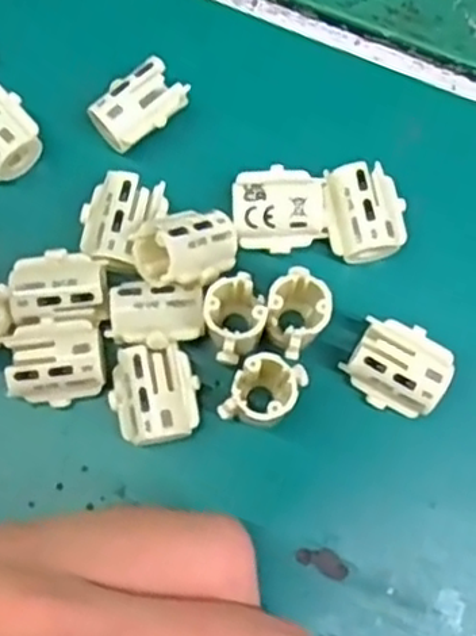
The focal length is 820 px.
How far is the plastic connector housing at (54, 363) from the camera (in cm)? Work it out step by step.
Endpoints: (4, 371), (105, 371)
Physical span ≈ 2.3 cm
Span in the image = 105 - 4 = 101 px
Distance from the camera = focal length × physical span / span in the image = 820 × 2.3 / 101 = 18.7 cm
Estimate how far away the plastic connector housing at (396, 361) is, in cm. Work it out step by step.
Endpoints: (357, 342), (444, 394)
Physical span ≈ 2.4 cm
Span in the image = √((444 - 357)² + (394 - 342)²) = 101 px
Distance from the camera = focal length × physical span / span in the image = 820 × 2.4 / 101 = 19.5 cm
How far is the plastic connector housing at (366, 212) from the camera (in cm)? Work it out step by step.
Endpoints: (363, 161), (363, 263)
Physical span ≈ 2.5 cm
Span in the image = 263 - 161 = 102 px
Distance from the camera = focal length × physical span / span in the image = 820 × 2.5 / 102 = 20.1 cm
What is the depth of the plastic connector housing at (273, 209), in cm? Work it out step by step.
Endpoints: (231, 208), (325, 208)
Physical span ≈ 2.3 cm
Span in the image = 325 - 231 = 94 px
Distance from the camera = focal length × physical span / span in the image = 820 × 2.3 / 94 = 20.1 cm
